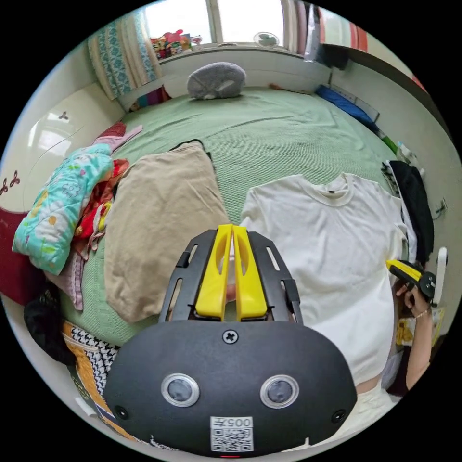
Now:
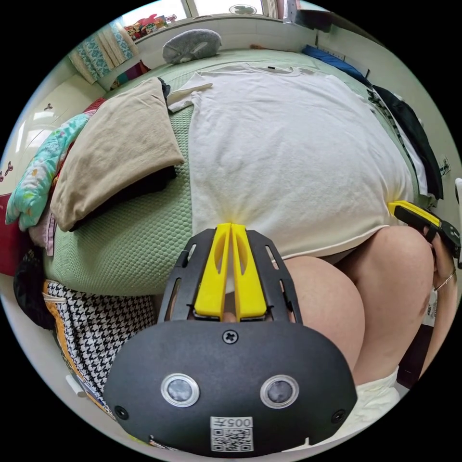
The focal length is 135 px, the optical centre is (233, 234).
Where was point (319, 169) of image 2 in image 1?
[335, 284]
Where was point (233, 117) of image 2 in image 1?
[283, 232]
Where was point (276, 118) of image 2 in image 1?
[314, 233]
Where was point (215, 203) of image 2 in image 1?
hidden
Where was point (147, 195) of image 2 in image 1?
hidden
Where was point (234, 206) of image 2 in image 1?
hidden
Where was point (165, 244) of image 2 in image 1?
hidden
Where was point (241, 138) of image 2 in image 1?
[289, 259]
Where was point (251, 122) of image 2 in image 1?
[296, 241]
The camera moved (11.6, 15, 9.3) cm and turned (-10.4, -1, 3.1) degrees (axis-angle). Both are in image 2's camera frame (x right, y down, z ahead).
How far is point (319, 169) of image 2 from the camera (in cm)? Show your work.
Same point in image 1: (335, 284)
Lens distortion: too large to triangulate
Estimated depth ≈ 16.1 cm
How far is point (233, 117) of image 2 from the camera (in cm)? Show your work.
Same point in image 1: (283, 232)
Lens distortion: too large to triangulate
Estimated depth ≈ 19.5 cm
